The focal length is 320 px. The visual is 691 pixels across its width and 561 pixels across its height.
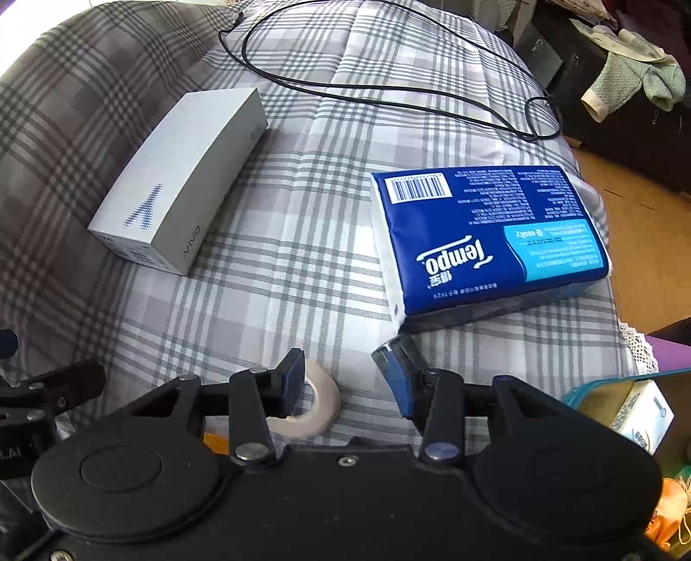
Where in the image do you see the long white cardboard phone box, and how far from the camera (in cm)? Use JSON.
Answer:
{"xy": [182, 181], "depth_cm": 20.8}

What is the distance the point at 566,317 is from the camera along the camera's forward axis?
21.3cm

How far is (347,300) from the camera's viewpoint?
225 millimetres

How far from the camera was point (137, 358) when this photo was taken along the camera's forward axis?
212mm

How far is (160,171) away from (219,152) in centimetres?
5.2

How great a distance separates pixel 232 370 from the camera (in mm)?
208

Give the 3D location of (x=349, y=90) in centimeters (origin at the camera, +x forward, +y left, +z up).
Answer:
(31.7, -0.1, 21.5)

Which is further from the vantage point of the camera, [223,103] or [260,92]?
[260,92]

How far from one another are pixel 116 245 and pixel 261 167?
0.15 m

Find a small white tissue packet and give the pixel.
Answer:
[644, 412]

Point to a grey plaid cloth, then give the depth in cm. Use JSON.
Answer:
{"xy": [302, 242], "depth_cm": 24.3}

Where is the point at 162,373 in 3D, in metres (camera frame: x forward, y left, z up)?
(0.208, 0.141, -0.069)

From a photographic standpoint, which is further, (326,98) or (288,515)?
(326,98)

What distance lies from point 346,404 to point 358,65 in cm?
37.7

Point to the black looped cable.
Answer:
[389, 91]

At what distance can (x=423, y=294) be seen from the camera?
165 millimetres

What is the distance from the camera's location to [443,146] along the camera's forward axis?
0.907 ft

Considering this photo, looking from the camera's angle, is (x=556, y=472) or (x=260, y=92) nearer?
(x=556, y=472)

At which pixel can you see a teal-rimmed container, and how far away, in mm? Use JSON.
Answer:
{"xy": [605, 393], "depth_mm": 174}

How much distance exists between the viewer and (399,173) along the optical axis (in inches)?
7.73

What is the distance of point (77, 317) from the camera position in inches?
8.02

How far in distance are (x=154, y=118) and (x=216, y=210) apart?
156 mm
